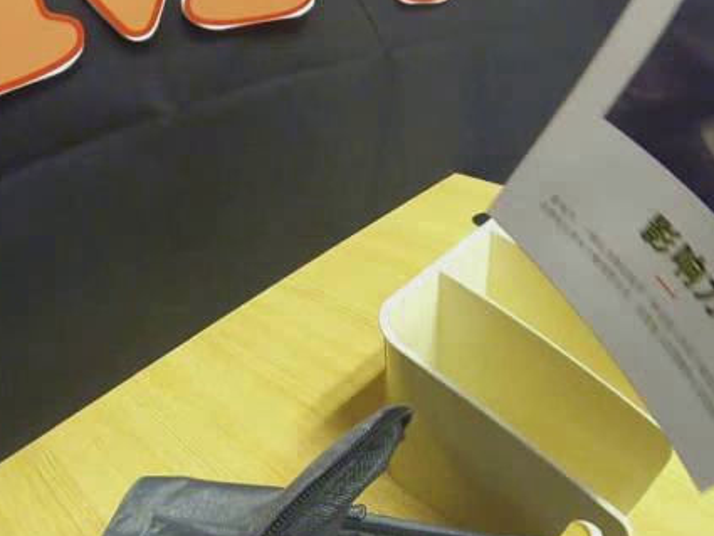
Prompt: How far off is the surface at column 141, row 412 from whoever took this picture? Answer in centimeters.
Response: The z-distance from the camera to the surface at column 141, row 412 is 52.9cm.

Prompt: Looking at this photo, what's the depth of the bookshelf @ column 509, row 399? Answer in centimeters.
Response: From the viewpoint of this photo, the bookshelf @ column 509, row 399 is 44.1cm away.

Prompt: camera to the surface at column 182, row 479 distance pls
Answer in centimeters.
Response: Measured from the camera, the surface at column 182, row 479 is 41.1cm away.

Prompt: Give the 3D distance separating the bookshelf @ column 509, row 399 and the surface at column 182, row 479. Answer in centimeters.
Response: The distance of the bookshelf @ column 509, row 399 from the surface at column 182, row 479 is about 29.8cm.

